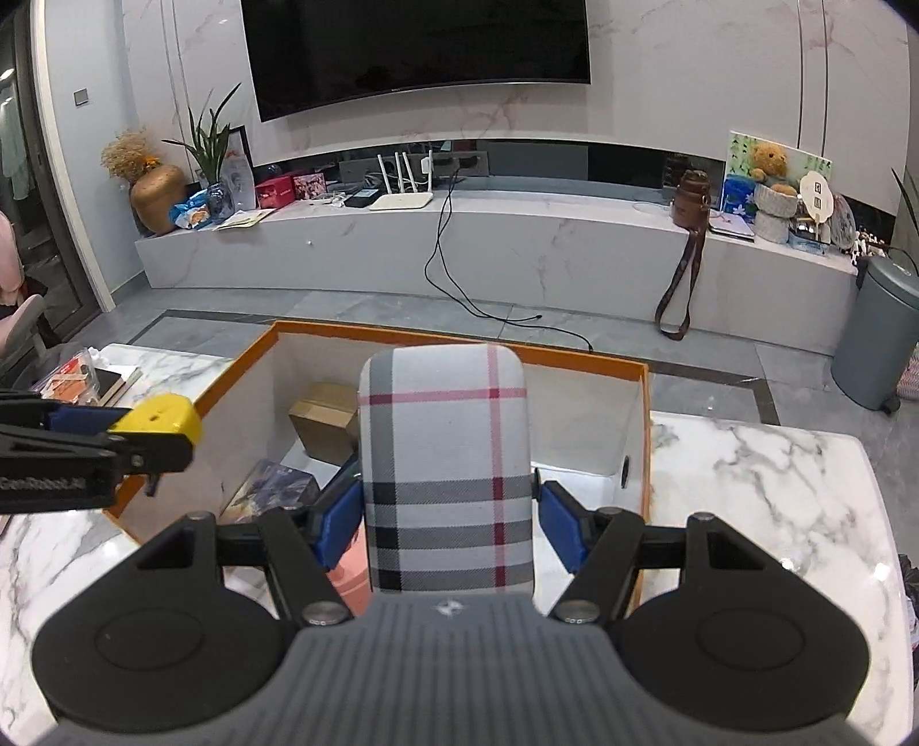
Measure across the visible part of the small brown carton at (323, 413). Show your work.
Physical size ≈ 6.7 cm
Edges: (323, 383), (323, 461)
Size in pixels = 461 - 383 = 78 px
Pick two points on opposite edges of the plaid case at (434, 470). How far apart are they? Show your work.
Physical size ≈ 5.0 cm
Edges: (362, 472), (530, 468)
Size in pixels = √((530 - 362)² + (472 - 468)²) = 168 px
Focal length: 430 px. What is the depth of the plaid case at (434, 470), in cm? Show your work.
Depth = focal length · physical size / size in pixels = 430 · 5.0 / 168 = 12.8 cm
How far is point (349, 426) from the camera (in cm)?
31.7
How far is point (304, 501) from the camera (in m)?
0.304
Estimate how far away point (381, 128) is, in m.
1.306
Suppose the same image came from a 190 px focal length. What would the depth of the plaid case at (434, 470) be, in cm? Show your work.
Depth = focal length · physical size / size in pixels = 190 · 5.0 / 168 = 5.7 cm
